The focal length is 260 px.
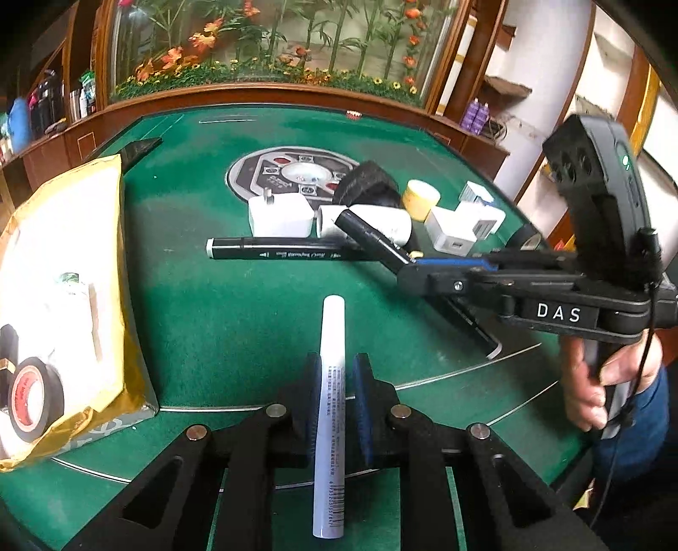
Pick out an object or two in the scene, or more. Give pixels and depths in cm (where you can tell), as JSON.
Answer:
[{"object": "black marker", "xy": [369, 237], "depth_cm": 16.5}, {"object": "slim white pen", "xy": [332, 339], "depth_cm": 14.1}, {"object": "black tape roll", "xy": [34, 399]}, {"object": "gold-edged open box", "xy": [123, 271]}, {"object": "green table", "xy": [233, 322], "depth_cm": 15.8}]

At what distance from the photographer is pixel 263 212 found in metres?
0.19

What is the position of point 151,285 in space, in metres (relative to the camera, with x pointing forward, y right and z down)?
(0.159, -0.137, -0.006)

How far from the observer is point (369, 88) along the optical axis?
41.54 inches

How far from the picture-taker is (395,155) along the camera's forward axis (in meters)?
0.42

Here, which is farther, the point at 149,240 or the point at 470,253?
the point at 470,253

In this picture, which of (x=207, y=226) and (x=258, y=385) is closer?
(x=258, y=385)

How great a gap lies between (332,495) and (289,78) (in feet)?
4.70

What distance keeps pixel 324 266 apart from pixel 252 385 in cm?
10.8

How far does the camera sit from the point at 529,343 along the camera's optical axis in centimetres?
20.0

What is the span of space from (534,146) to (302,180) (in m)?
1.69

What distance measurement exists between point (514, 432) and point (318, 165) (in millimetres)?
366

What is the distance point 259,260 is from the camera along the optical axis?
7.71 inches

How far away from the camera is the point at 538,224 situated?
3.603 ft

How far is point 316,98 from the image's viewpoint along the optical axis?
1.00 meters

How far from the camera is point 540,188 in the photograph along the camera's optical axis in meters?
1.01

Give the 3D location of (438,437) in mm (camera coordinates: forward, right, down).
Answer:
(65, 31, 44)

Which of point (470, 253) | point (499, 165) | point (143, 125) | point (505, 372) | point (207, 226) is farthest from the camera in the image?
point (499, 165)
